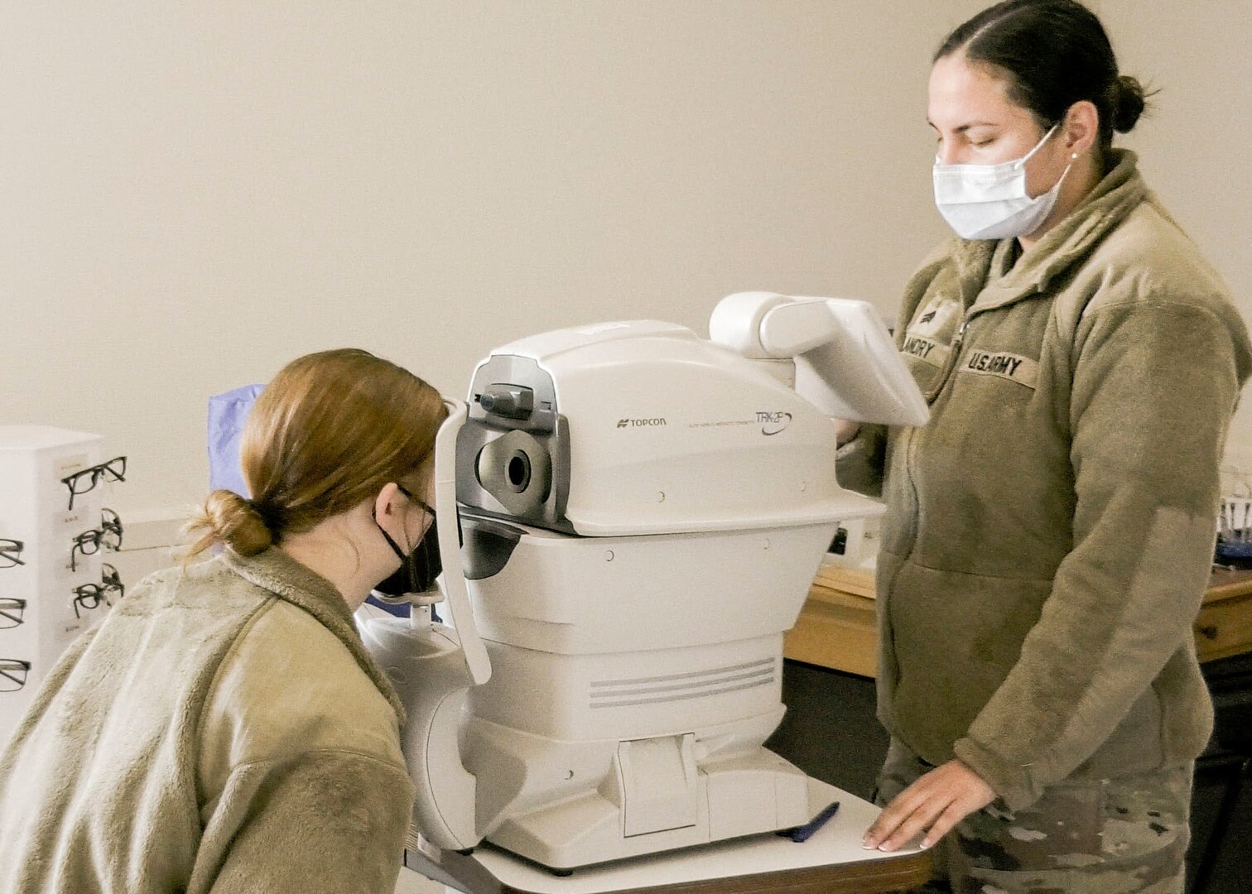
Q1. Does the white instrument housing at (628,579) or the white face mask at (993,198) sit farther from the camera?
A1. The white face mask.

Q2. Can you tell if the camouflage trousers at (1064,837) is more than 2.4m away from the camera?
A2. No.

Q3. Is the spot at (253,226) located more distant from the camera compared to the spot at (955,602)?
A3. Yes.

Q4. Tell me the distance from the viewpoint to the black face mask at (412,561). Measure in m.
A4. About 1.73m.

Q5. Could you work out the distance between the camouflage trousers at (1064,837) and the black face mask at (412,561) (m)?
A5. About 0.65m.

